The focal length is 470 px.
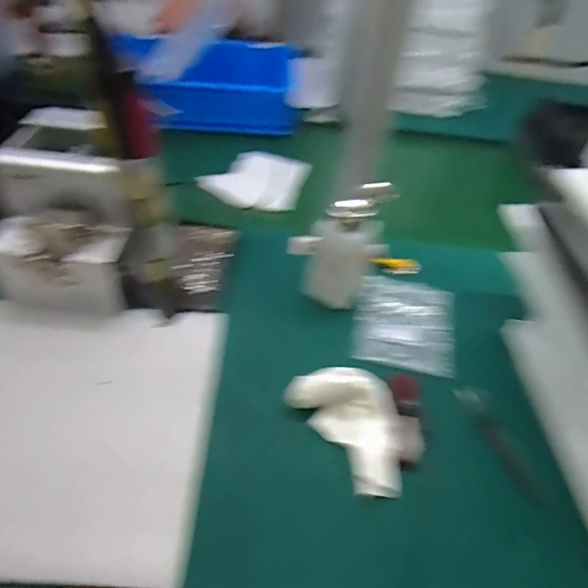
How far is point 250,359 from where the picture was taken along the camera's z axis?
19.67 inches

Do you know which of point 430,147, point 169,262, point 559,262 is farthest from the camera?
point 430,147

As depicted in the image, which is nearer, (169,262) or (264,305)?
(169,262)

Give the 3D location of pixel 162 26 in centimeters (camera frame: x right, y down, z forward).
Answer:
(-24.1, -49.0, 86.6)

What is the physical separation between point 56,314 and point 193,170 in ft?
1.166

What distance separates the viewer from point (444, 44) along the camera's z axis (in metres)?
0.820

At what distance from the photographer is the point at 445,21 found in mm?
790

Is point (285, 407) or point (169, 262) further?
point (285, 407)

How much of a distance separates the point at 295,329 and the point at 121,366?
0.610ft

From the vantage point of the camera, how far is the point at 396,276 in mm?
596

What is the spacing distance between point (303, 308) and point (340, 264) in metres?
0.065

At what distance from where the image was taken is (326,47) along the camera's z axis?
93.5 cm

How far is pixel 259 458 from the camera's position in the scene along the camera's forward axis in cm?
42.5

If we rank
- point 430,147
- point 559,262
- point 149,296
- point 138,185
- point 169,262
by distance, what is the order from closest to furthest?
1. point 138,185
2. point 169,262
3. point 559,262
4. point 149,296
5. point 430,147

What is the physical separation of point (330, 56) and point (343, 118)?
142 millimetres

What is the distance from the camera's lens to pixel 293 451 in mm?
428

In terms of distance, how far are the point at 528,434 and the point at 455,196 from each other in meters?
0.490

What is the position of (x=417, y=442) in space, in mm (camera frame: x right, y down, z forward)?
(111, 133, 417)

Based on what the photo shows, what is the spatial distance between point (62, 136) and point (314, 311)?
1.060ft

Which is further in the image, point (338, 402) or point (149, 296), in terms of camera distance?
point (149, 296)

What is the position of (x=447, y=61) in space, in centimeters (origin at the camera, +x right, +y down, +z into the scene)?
(27.6, -41.8, 85.1)

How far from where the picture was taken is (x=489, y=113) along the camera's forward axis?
0.959 meters

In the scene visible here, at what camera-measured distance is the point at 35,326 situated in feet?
1.572
